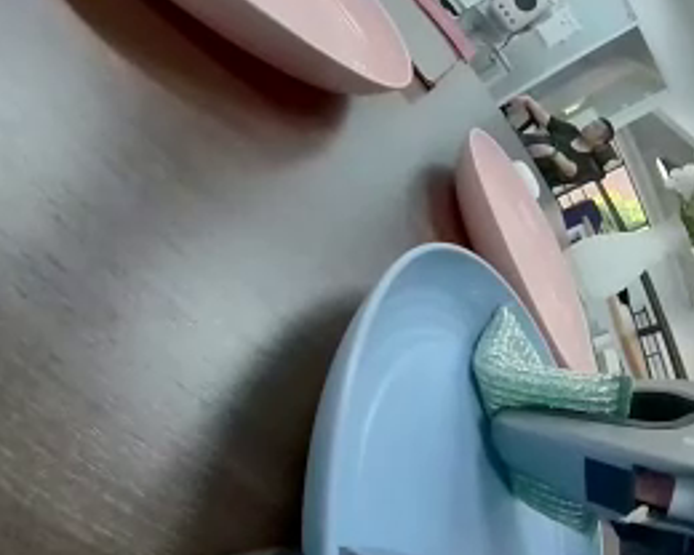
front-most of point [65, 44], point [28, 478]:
point [28, 478]
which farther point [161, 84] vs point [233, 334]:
point [161, 84]
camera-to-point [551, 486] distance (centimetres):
14.6
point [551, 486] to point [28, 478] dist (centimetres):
18.1
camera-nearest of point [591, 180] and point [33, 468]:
point [33, 468]
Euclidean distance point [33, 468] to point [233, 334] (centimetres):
6.6
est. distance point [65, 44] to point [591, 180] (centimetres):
341.4
